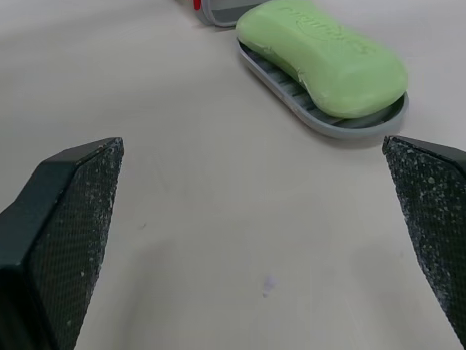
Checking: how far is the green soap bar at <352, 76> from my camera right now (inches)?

~6.4 inches

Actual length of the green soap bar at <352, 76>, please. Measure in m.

~0.086 meters

